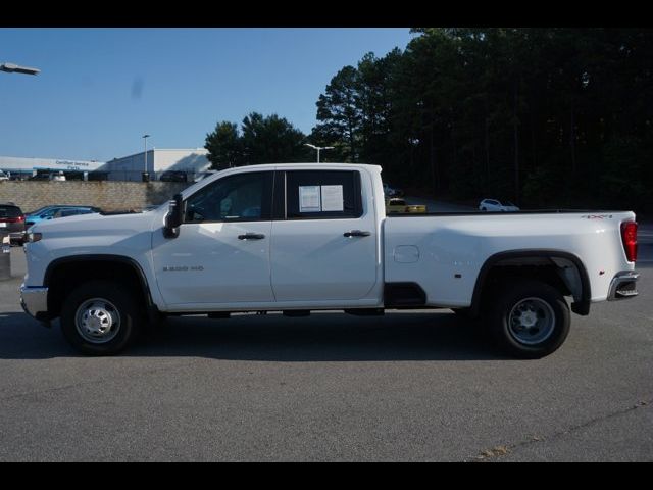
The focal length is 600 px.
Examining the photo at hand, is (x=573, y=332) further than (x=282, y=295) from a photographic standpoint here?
Yes

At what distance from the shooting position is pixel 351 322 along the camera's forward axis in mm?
8477

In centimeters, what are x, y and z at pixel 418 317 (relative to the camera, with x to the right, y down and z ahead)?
(134, 106, 871)

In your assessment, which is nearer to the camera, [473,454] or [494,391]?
[473,454]

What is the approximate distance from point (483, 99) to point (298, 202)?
58725 millimetres

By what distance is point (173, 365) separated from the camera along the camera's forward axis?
6.30 meters

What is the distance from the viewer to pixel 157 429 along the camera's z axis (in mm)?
4547

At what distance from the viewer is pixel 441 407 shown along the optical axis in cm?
496

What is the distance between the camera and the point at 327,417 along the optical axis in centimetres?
477

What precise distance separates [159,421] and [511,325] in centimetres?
379

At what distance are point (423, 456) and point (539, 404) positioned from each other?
1.51m

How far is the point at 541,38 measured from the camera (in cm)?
5656

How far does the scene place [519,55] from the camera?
5788 centimetres

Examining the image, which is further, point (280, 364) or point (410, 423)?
point (280, 364)

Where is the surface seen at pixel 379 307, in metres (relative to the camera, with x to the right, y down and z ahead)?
(0.57, 0.68, 6.57)

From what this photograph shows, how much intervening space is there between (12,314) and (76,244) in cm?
368

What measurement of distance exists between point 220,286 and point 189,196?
1031 mm

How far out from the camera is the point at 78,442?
4.32 m

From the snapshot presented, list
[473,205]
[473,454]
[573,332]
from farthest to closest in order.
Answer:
[473,205] > [573,332] > [473,454]

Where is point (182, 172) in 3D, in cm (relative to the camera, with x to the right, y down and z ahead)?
(-1455, -735, 6066)

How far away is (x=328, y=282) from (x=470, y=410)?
2.16 meters

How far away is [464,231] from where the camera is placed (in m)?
6.32

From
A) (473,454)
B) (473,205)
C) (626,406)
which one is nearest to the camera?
(473,454)
